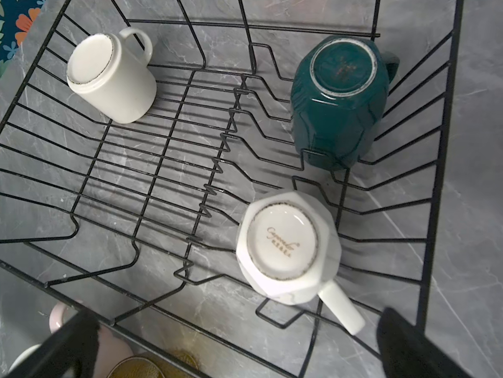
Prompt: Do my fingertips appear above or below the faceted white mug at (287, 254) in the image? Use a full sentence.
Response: In the image, the fingertips are below the faceted white mug at (287, 254).

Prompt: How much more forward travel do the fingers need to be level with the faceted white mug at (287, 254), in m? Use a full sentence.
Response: Depth-wise, along the approach, the faceted white mug at (287, 254) lies in front of the fingers by 0.073 m.

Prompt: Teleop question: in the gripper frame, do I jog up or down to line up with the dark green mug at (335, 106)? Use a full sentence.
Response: To aim directly at the dark green mug at (335, 106), the end effector must shift, in its own frame, up.

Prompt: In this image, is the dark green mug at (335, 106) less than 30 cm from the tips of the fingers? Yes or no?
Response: yes

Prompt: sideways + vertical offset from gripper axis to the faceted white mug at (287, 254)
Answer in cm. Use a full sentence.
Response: The in-plane displacement from the gripper axis to the faceted white mug at (287, 254) amounts to 3.6 cm right and 3.9 cm down.

